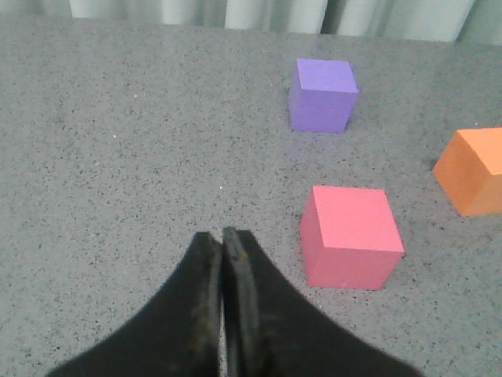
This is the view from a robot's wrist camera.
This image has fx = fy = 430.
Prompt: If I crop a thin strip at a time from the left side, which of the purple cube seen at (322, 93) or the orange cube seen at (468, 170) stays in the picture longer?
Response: the orange cube

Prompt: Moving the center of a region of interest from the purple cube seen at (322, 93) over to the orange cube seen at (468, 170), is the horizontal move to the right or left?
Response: right

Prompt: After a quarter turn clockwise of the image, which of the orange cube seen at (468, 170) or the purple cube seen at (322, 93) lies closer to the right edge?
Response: the purple cube

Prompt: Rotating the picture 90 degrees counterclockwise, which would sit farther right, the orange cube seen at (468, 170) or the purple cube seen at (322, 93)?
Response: the orange cube

